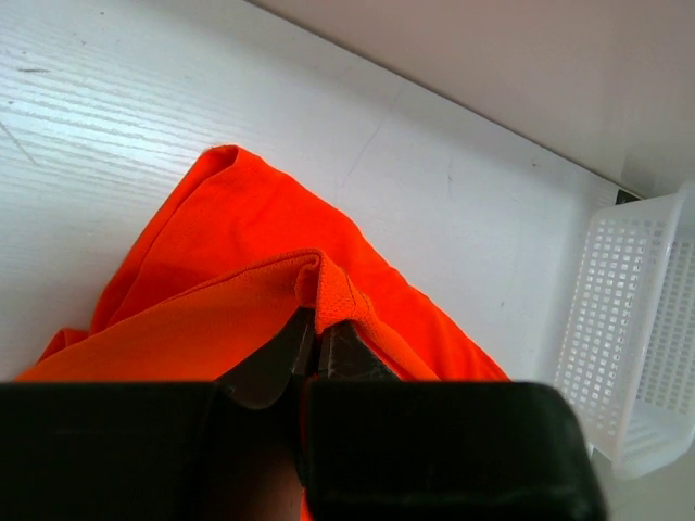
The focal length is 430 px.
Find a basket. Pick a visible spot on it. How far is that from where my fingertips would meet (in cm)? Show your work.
Where the fingertips would meet: at (323, 312), depth ~ 14.9 cm
Basket: at (635, 326), depth ~ 46.8 cm
Ahead = object depth - fingertip depth = 46.8 - 14.9 = 31.9 cm
Right of the fingertips ~ 33.5 cm
Down from the fingertips ~ 5.2 cm
Distance = sqrt(ahead**2 + right**2 + down**2) = sqrt(31.9**2 + 33.5**2 + 5.2**2) = 46.5 cm
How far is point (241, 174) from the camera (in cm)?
28.2
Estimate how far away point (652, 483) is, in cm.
66.1
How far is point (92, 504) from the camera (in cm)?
2.9
